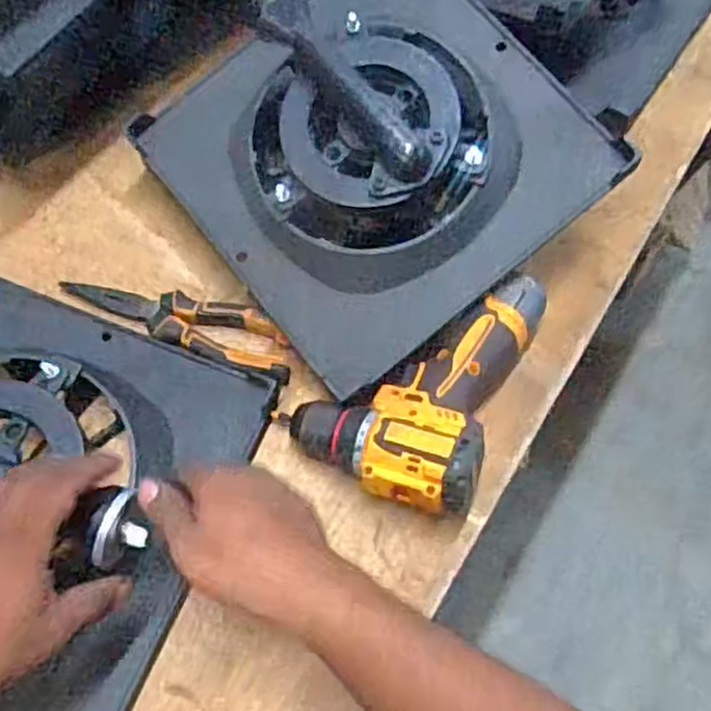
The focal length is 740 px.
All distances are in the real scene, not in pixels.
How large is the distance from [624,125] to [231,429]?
46.9 cm

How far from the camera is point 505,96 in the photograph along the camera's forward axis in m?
0.58

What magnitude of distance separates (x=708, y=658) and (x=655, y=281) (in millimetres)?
740

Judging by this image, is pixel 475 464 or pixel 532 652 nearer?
pixel 475 464

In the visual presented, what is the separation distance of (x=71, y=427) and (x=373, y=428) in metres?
0.21

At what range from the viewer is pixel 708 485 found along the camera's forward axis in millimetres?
1441

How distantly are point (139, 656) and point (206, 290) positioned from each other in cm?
29.6

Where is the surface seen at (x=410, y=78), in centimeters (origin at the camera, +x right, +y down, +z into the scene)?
(4.1, -20.7, 55.5)

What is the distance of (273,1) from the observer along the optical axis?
53.8cm

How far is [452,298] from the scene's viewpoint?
59.6 cm

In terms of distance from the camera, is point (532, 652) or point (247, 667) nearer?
point (247, 667)

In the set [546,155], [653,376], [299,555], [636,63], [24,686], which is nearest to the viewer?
[299,555]

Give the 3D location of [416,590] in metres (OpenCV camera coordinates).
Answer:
(0.045, 0.173, 0.547)

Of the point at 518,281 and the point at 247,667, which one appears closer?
the point at 247,667

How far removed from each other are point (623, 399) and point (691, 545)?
30.0cm

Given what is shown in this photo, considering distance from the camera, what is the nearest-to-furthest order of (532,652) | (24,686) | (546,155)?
(24,686) < (546,155) < (532,652)

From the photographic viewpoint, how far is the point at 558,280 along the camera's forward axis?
2.135 feet

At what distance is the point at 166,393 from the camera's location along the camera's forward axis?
1.907 ft

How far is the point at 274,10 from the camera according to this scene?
54.0cm

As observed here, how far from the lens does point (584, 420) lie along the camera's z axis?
1.43 m

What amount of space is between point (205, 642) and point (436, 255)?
1.111 ft

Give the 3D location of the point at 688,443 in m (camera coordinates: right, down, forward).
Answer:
(0.661, 0.174, 1.474)

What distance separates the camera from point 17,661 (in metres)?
0.39
